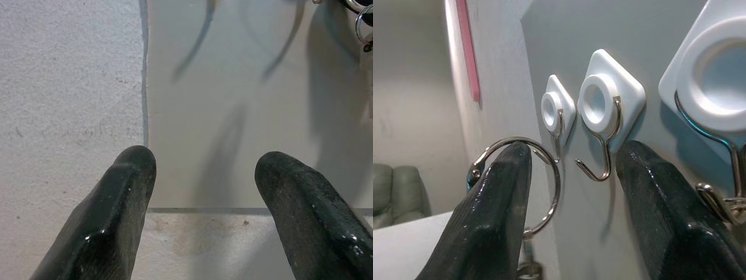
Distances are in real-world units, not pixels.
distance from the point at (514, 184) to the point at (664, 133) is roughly 0.060 meters
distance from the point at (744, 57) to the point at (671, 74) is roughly 0.022 meters
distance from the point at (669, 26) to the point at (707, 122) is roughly 0.038 meters
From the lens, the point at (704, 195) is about 0.063 meters away.
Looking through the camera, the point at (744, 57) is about 0.060 meters away.
